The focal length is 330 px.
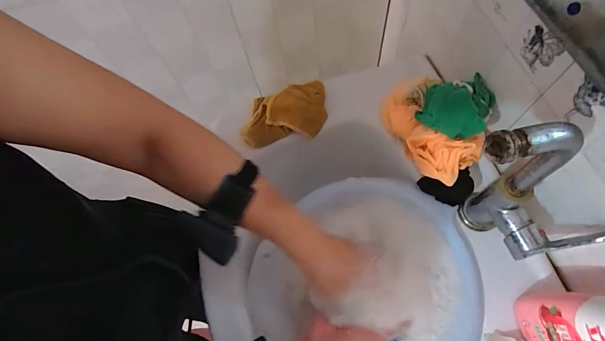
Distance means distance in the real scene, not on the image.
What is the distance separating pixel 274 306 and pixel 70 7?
0.506 m

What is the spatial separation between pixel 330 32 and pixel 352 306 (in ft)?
1.658

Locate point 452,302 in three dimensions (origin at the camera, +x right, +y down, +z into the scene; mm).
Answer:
(197, 173, 425)

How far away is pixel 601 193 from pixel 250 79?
0.605 meters

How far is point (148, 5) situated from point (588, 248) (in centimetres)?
67.8

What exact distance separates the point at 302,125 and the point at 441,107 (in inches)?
8.23

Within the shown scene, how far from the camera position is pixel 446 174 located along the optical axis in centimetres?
42.8

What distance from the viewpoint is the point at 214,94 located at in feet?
2.343

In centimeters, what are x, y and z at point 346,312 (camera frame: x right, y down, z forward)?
(5.2, 16.5, 38.4)

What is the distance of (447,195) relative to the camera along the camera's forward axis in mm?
471

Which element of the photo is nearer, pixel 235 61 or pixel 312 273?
pixel 312 273

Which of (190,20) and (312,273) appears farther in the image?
(190,20)

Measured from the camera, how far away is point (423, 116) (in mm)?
439

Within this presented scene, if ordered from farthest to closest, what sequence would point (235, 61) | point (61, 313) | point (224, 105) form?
point (224, 105), point (235, 61), point (61, 313)

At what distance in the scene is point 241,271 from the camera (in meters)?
0.480

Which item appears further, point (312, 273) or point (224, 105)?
point (224, 105)

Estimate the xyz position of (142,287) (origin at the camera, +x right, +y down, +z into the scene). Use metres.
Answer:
(-0.154, 0.113, 0.332)

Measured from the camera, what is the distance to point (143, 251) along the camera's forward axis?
0.342 metres

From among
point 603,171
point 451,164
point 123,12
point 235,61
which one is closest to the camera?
point 603,171

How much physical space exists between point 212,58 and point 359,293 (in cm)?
50.0

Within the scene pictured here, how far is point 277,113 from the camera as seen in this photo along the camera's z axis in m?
0.539

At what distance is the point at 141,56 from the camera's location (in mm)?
599

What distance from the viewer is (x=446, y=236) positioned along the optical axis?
1.504 feet
